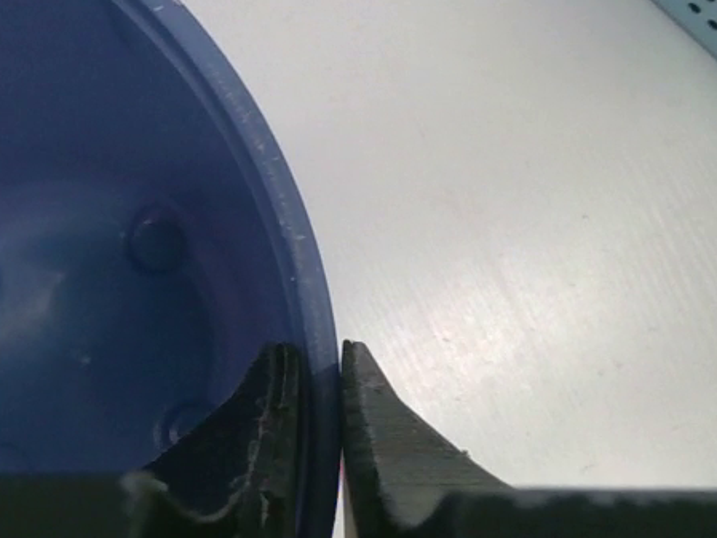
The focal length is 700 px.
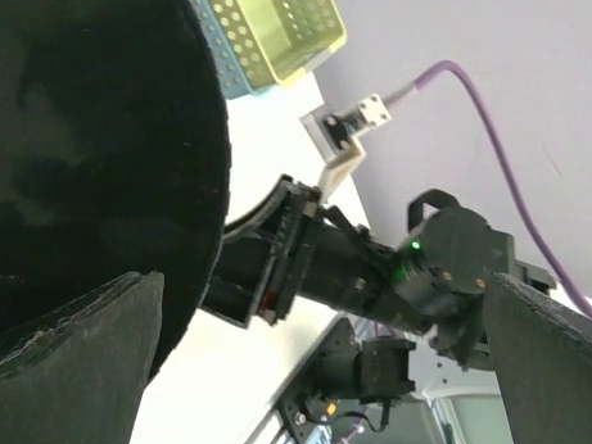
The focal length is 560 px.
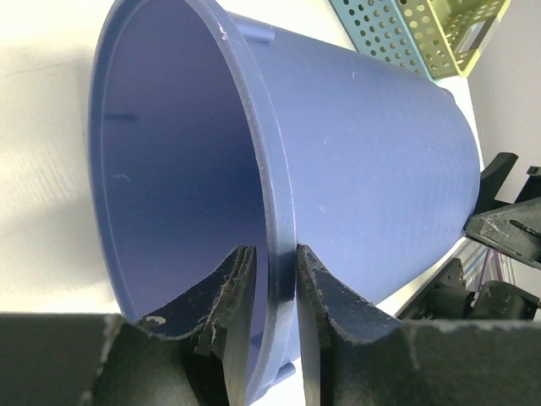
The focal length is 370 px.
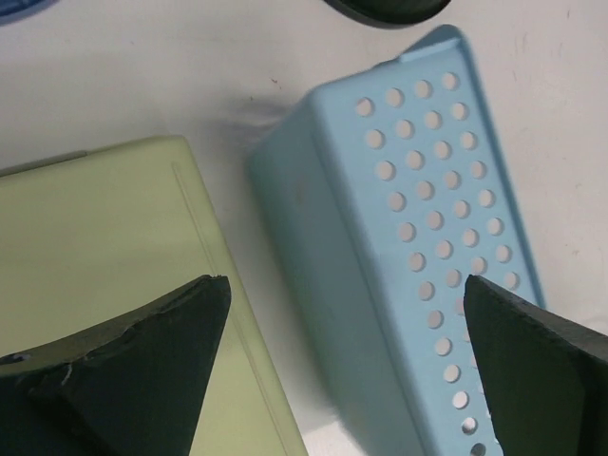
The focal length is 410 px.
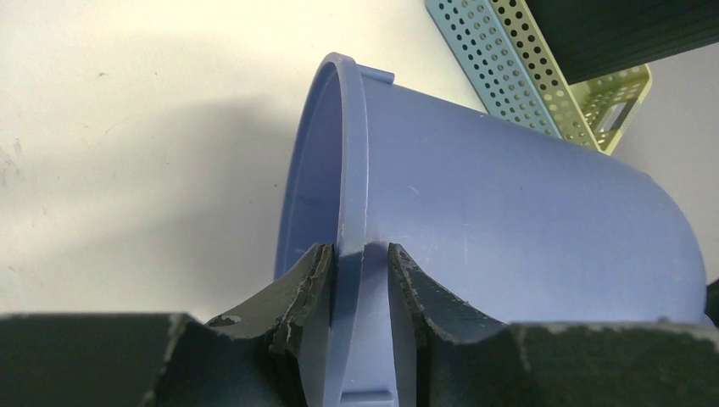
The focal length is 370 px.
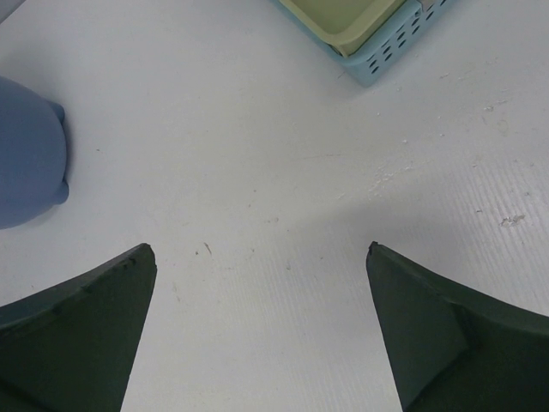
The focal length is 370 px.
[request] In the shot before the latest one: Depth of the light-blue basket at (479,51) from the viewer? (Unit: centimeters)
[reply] Close to 47.1 centimeters.
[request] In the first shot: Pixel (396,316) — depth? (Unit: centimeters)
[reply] Close to 39.8 centimeters.
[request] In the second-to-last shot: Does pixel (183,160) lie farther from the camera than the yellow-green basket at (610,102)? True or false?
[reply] false
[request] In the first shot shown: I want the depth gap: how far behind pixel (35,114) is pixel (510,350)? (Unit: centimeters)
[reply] by 22.1 centimeters
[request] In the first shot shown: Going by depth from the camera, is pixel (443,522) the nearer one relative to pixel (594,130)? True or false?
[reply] true
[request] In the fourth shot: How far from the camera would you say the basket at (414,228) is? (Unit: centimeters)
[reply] I'd say 20.3 centimeters.
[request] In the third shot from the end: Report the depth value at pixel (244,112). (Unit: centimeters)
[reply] 35.5 centimeters.
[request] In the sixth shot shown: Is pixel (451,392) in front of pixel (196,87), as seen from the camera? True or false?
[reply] true
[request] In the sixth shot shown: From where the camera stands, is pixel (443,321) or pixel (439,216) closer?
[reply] That would be pixel (443,321).
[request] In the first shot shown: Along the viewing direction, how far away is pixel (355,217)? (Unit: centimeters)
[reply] Depth: 40.1 centimeters.
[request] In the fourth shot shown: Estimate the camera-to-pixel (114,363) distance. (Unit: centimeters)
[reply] Maybe 8.4 centimeters.
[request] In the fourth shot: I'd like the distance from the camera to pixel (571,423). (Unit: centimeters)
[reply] Looks like 7.2 centimeters.
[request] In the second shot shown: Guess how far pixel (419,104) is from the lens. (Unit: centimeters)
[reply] Close to 87.6 centimeters.
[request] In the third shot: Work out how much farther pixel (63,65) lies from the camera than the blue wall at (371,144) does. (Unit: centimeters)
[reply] 11.9 centimeters behind.
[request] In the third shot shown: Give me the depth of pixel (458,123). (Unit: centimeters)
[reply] Estimated at 26.1 centimeters.
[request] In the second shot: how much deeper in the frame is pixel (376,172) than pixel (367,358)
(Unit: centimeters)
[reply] by 27.6 centimeters
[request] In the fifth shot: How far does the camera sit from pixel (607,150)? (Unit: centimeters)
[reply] 45.5 centimeters, roughly.
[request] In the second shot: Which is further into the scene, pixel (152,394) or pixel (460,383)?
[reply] I think pixel (460,383).
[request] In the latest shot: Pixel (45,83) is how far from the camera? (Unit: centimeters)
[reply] That's 54.3 centimeters.
